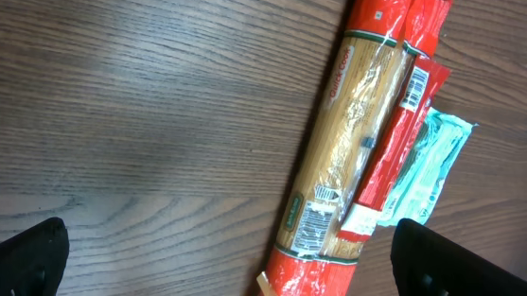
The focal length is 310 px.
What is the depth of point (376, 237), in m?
0.323
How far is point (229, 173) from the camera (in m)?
0.240
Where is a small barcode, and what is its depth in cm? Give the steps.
Pixel: (416, 87)
Endpoints: (408, 108), (422, 70)
Span in pixels = √((422 − 408)² + (108 − 70)²) = 40 px
True span ≈ 3.1 cm
Depth = focal length × true span ÷ span in pixels = 310 × 3.1 ÷ 40 = 24.0 cm
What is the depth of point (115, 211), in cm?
21.4
